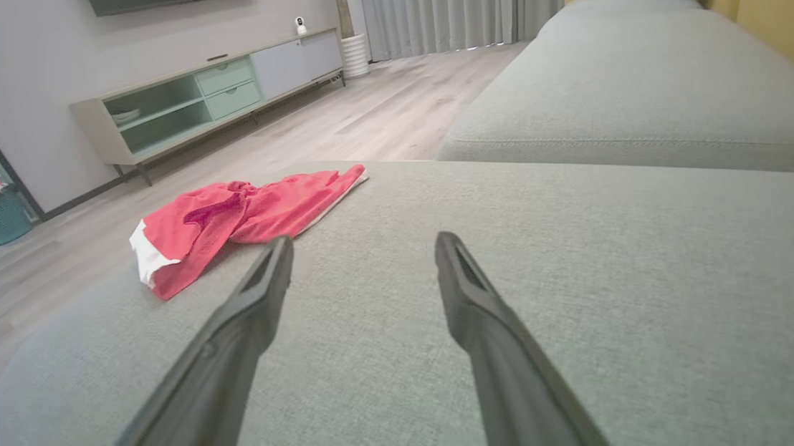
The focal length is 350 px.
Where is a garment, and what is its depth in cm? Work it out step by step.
Location: (229, 212)
Edge pixels: (138, 265), (327, 171)
Span in the image = sqrt((327 - 138)^2 + (265 - 171)^2) = 211 px
True span ≈ 24.7 cm
Distance from the camera = focal length * true span / span in the image = 350 * 24.7 / 211 = 41.0 cm
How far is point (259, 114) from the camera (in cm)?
292.3
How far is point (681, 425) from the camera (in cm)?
14.4
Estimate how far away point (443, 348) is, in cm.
20.8
